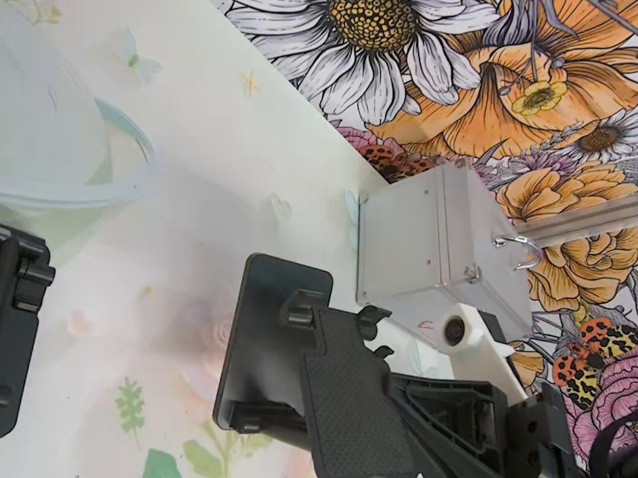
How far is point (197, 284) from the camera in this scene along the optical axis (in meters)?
0.397

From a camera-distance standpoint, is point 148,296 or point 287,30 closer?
point 148,296

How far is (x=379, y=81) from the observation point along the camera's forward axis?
0.605m

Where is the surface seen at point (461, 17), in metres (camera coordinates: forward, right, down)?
(0.525, 0.157, -0.225)

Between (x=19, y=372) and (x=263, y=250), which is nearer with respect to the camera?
(x=19, y=372)

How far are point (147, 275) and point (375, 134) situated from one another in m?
0.432

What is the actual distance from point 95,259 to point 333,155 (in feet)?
1.246

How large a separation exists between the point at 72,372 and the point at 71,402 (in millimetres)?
19

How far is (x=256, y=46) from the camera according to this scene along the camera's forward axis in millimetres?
569

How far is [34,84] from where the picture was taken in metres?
0.331

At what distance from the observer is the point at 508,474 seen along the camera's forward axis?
0.787 ft

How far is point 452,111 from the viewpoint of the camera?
2.124ft

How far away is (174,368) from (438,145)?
20.14 inches

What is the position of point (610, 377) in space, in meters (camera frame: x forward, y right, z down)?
(0.749, 0.497, 0.223)

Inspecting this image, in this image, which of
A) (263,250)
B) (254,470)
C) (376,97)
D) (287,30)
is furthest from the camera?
(376,97)

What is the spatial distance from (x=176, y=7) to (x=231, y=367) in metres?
0.336

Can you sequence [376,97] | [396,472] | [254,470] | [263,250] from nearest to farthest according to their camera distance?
[396,472]
[254,470]
[263,250]
[376,97]

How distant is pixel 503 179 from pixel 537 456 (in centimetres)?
60.5

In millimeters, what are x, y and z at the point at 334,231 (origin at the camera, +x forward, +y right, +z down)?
(597, 20, -7)

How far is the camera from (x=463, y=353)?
33.7 centimetres

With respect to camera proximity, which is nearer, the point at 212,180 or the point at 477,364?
the point at 477,364

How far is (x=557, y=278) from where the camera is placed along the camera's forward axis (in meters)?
0.862

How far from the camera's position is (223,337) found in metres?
0.406
